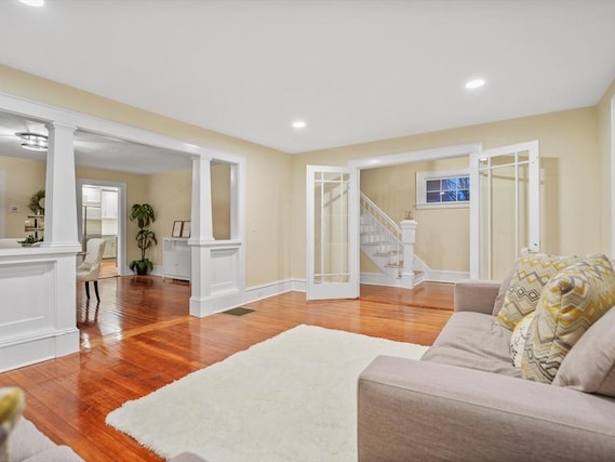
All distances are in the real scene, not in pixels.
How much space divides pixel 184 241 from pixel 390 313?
4.58m

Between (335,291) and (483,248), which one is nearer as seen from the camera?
(483,248)

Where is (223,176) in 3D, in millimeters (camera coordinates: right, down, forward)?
(-1667, -1062, 6351)

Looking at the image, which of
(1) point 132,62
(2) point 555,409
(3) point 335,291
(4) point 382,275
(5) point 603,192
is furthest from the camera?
(4) point 382,275

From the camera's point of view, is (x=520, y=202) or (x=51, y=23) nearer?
(x=51, y=23)

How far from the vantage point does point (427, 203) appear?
272 inches

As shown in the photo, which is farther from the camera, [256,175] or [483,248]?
[256,175]

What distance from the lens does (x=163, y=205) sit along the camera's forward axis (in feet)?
25.2

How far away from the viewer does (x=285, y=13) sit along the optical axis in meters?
2.03

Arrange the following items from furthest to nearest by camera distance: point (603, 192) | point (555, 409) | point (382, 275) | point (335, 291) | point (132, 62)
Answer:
1. point (382, 275)
2. point (335, 291)
3. point (603, 192)
4. point (132, 62)
5. point (555, 409)

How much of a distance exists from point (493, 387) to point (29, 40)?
335 centimetres

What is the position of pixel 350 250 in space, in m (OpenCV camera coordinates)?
(0.68, 0.31, 5.24)

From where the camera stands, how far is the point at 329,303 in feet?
16.1

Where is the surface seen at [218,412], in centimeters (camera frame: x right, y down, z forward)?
(-53, 108, 192)

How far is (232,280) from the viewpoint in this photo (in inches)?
187

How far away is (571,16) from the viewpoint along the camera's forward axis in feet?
7.13

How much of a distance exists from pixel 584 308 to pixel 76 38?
3214 mm

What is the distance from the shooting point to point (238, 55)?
251 cm

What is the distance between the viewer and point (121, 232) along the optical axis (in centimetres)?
752

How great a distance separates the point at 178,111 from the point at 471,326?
355 cm

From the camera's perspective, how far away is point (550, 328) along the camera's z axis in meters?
1.21

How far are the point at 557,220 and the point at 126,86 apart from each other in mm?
4828

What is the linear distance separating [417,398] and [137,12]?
2508 millimetres
